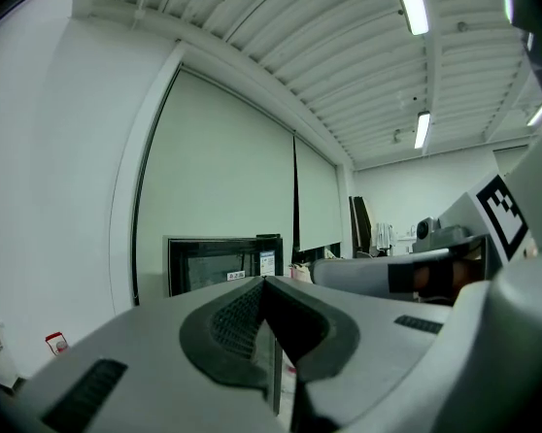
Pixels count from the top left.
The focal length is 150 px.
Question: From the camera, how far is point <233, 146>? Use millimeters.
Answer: 1315 mm

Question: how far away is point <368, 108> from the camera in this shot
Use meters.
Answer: 1.822 m

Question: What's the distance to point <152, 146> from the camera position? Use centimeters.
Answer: 77.9 cm

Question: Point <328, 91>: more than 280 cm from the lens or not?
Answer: no

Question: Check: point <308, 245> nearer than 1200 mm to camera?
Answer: no

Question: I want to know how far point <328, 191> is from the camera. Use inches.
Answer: 114.4 in

